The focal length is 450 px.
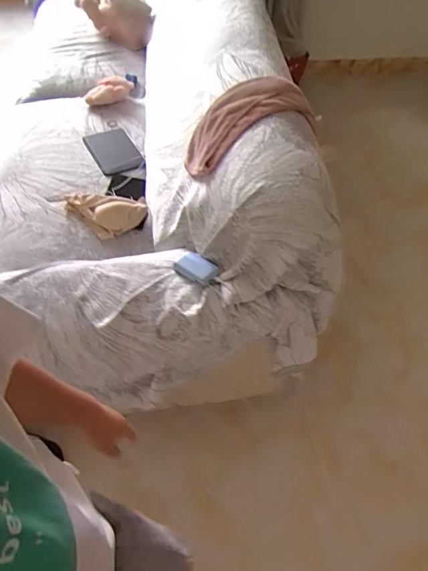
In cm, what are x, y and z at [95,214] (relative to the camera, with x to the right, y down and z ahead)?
(-39.2, -23.5, 149.1)

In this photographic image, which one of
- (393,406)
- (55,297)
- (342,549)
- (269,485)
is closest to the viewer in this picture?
(55,297)

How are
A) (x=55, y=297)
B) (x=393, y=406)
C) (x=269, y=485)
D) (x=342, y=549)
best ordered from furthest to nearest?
(x=393, y=406), (x=269, y=485), (x=342, y=549), (x=55, y=297)

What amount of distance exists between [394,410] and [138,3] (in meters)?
2.05

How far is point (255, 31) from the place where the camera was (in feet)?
4.84

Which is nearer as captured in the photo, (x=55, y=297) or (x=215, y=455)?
(x=55, y=297)

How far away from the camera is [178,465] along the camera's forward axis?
1538mm

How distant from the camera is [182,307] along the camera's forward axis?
114.8 cm

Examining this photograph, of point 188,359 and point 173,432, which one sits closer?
point 188,359

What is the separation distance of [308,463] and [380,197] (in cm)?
141.1

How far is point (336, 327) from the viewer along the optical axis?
1.71 m

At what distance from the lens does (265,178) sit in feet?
3.61

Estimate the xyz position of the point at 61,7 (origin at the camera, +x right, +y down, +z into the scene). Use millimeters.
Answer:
(-809, -1481, 2401)

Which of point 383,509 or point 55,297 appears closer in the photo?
point 55,297

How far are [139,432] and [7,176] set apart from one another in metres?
1.02

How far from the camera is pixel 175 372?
3.980 ft

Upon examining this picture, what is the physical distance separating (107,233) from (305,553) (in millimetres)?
1149

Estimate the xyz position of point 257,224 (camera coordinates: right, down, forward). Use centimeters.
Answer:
(10.4, -14.5, 108.5)

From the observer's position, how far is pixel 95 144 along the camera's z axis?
180.2 centimetres

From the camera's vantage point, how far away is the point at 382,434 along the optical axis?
1561mm

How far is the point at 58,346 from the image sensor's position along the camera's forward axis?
111.5 cm

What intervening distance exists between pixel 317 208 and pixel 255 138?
260 millimetres

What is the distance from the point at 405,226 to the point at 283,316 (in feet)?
4.59
